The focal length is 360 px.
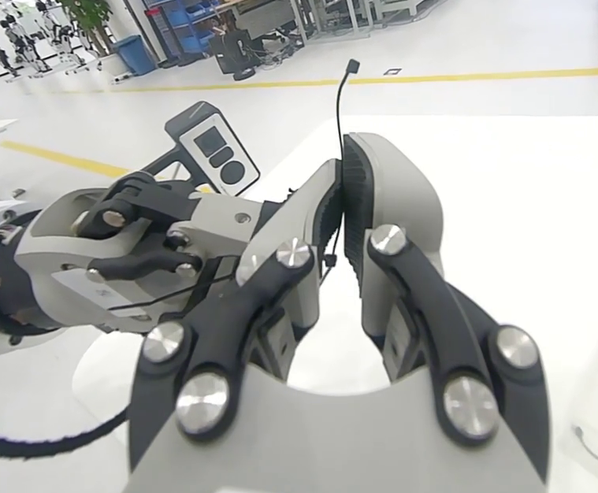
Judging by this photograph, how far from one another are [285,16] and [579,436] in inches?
169.80

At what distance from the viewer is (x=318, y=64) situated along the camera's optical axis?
3080mm

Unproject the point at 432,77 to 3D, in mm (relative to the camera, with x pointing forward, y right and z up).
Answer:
(2178, 943, 1181)

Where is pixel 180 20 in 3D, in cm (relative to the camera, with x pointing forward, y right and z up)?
(415.9, -155.7, 293.4)

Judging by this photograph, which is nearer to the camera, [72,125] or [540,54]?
[540,54]

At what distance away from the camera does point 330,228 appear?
0.111 meters

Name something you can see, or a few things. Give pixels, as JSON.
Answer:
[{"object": "thin black tie", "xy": [339, 106]}]

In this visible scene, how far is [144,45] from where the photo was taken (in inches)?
175.30

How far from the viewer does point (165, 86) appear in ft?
13.510

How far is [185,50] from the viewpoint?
14.601ft

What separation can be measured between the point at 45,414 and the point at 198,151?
1476 mm

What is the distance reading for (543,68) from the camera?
1796 millimetres

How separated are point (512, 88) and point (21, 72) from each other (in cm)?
734.5

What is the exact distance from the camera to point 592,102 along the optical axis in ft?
4.794

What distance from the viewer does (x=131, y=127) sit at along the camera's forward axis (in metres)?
3.303

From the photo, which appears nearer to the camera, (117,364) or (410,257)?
(410,257)

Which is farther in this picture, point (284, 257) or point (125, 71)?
point (125, 71)

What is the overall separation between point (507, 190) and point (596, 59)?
2192 mm
